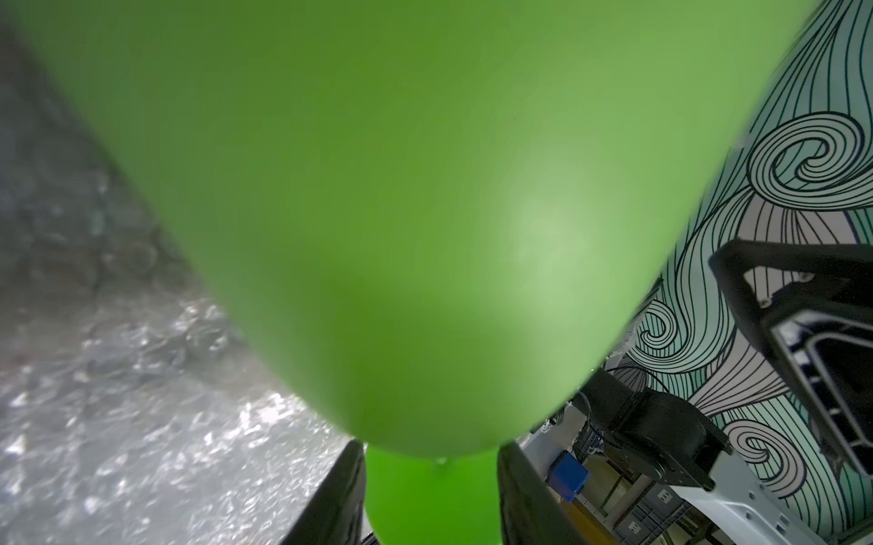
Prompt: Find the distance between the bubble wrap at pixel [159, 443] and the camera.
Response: 9.3 centimeters

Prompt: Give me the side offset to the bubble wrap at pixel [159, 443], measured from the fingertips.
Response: 8.3 centimeters to the left

